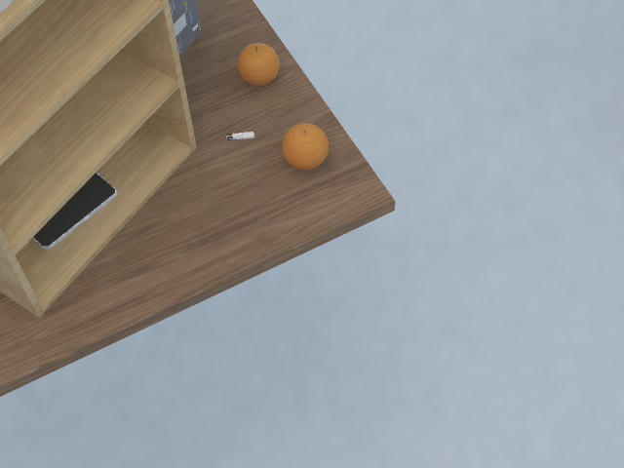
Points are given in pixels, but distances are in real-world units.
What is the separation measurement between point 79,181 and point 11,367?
284mm

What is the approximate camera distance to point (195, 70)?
67.99 inches

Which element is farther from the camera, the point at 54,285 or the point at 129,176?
the point at 129,176

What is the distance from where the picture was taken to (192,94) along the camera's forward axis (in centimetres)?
170.0

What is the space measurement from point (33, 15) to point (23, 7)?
0.223 meters

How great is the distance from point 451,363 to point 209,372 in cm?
58.3

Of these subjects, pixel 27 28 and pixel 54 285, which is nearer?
pixel 27 28

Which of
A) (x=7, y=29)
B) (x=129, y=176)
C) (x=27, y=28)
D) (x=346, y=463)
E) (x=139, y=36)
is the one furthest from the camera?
(x=346, y=463)

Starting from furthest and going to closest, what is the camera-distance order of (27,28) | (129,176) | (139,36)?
(129,176), (139,36), (27,28)

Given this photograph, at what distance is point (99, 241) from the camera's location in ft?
5.037

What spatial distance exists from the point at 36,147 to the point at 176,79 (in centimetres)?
22.4

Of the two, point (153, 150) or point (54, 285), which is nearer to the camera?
point (54, 285)

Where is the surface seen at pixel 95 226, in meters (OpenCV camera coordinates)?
(-0.331, -0.011, 1.549)

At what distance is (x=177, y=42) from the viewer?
1718mm

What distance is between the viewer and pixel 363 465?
90.92 inches

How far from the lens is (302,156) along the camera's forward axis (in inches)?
61.54

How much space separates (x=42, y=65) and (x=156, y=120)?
1.129 feet

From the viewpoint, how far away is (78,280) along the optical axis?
1.513m

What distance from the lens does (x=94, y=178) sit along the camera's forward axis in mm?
1587

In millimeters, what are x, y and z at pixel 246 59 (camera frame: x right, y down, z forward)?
(-107, -284, 1659)

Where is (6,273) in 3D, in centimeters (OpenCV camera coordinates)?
(-42.1, 5.4, 140.1)

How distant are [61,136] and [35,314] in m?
0.262

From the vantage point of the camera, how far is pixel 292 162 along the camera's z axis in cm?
157.8
